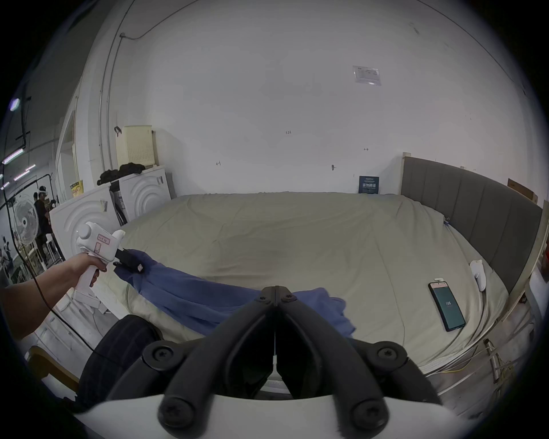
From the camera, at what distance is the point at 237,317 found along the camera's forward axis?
0.07m

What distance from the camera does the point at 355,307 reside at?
1.001ft

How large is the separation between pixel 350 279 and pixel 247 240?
1.258ft

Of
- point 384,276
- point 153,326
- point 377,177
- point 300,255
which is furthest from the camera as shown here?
point 377,177

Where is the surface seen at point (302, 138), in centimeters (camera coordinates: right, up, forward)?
(21.7, 62.7, 114.6)

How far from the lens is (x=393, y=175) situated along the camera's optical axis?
1.08 m

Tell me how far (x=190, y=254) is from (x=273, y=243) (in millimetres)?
311

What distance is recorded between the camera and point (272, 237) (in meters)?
0.61

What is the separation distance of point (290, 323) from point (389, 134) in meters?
1.46

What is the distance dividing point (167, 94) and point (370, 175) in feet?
7.08

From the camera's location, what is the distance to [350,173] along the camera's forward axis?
3.850 feet

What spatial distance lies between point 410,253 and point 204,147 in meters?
1.64

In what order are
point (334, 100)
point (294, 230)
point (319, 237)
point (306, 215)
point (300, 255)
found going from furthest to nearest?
point (334, 100), point (306, 215), point (294, 230), point (319, 237), point (300, 255)

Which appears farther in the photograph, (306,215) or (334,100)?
(334,100)

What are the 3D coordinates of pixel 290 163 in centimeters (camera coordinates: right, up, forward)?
(13.1, 44.7, 124.6)

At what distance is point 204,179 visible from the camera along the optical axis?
146.6 centimetres

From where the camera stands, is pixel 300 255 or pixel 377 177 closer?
pixel 300 255

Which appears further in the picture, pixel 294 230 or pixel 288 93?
pixel 288 93

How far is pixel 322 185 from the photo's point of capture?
1.26 m

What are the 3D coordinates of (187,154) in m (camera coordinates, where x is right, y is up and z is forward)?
(-0.872, 0.653, 1.390)

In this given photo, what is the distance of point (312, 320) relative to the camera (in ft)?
0.22

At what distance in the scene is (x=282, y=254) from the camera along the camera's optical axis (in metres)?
0.51

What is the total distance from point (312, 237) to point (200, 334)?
0.48 metres
